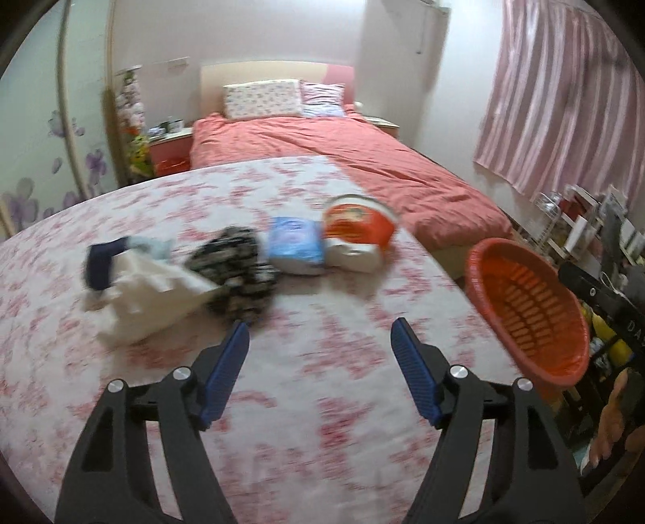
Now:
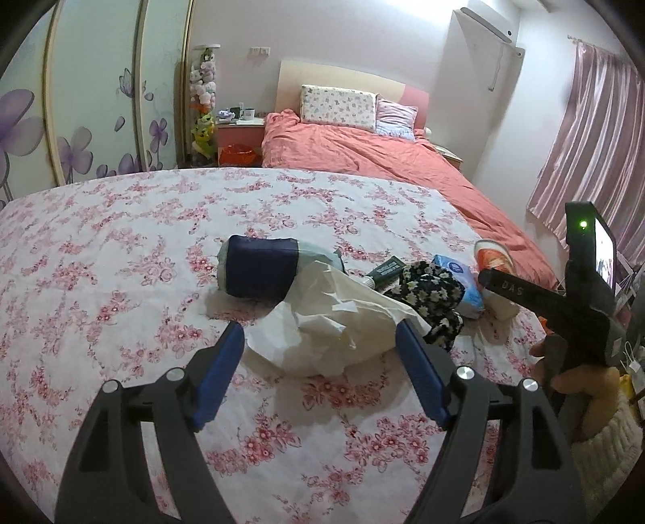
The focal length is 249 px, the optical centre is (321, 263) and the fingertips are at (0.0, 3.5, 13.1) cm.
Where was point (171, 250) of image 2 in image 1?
[71, 267]
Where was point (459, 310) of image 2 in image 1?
[282, 268]
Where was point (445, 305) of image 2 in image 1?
[234, 264]
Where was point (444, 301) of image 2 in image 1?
[230, 260]
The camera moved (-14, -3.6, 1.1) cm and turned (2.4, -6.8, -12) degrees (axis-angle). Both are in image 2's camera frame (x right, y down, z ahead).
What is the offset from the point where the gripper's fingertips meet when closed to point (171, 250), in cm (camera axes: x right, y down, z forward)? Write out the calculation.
Same point in image 1: (71, 267)
Lens distortion: too large to triangulate
Depth ~ 22.3 cm
Right of the camera ~ -15.4 cm
Down from the camera ~ -1.4 cm
From the fingertips = (right, down, depth) - fingertips = (-15.4, -1.4, 22.3) - (0.0, 3.5, 13.1) = (-15.4, -4.9, 9.2) cm
Would the fingertips close on that exact spot? no
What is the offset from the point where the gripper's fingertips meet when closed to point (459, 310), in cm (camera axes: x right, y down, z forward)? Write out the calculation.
Same point in image 1: (282, 268)
Lens distortion: too large to triangulate
Depth ~ 21.3 cm
Right of the camera ~ 13.4 cm
Down from the camera ~ 4.6 cm
From the fingertips = (right, down, depth) - fingertips = (13.4, 4.6, 21.3) - (0.0, 3.5, 13.1) = (13.4, 1.1, 8.2) cm
Would the fingertips close on that exact spot? no
